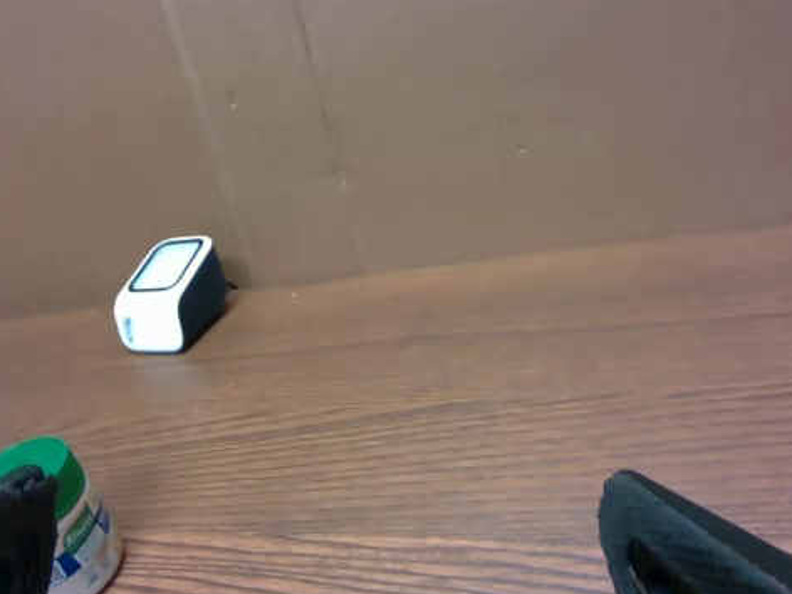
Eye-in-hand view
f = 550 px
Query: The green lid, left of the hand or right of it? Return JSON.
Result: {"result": "left"}
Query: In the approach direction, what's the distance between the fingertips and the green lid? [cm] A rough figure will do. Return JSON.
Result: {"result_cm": 17}
